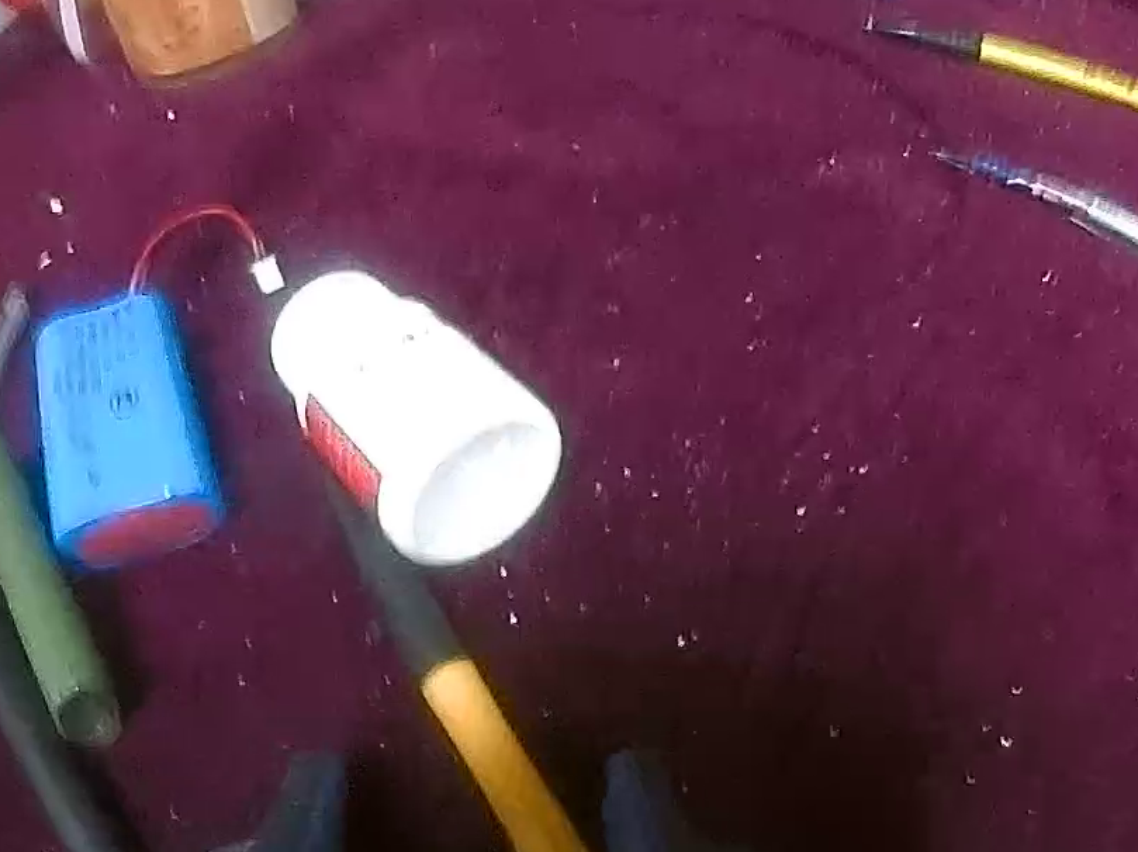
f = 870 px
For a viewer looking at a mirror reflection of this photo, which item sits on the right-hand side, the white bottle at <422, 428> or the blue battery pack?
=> The blue battery pack
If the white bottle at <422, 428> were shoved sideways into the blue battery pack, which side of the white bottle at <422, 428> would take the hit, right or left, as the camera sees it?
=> Left
